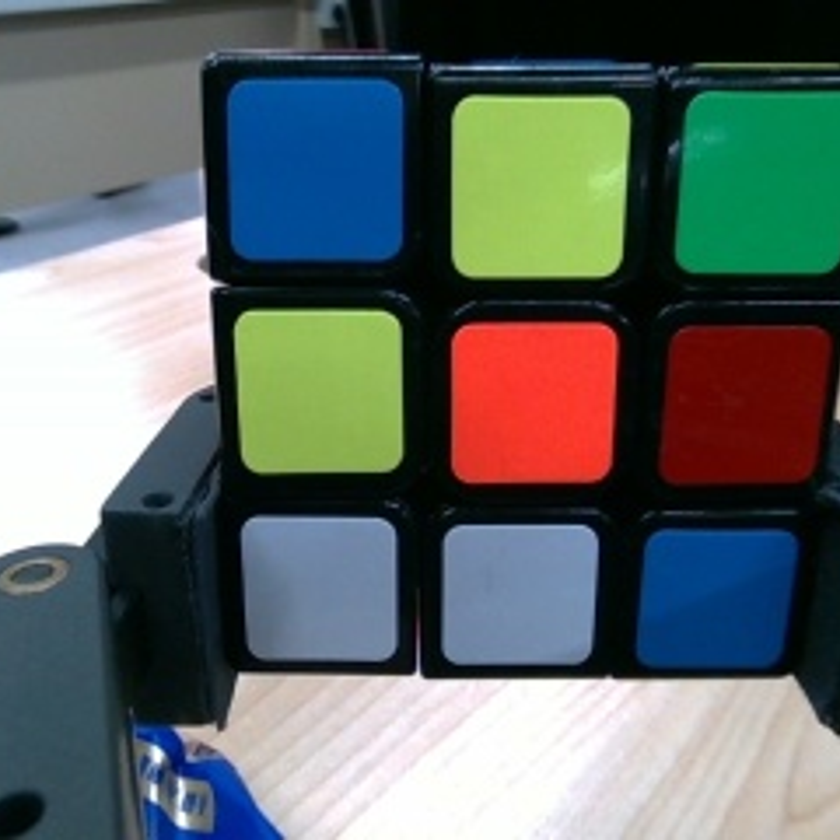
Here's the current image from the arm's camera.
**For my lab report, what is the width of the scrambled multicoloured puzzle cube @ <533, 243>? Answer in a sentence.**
The width of the scrambled multicoloured puzzle cube @ <533, 243> is 5.9 cm.

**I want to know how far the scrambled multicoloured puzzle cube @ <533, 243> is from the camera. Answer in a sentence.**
Relative to the camera, the scrambled multicoloured puzzle cube @ <533, 243> sits at a depth of 6.9 cm.

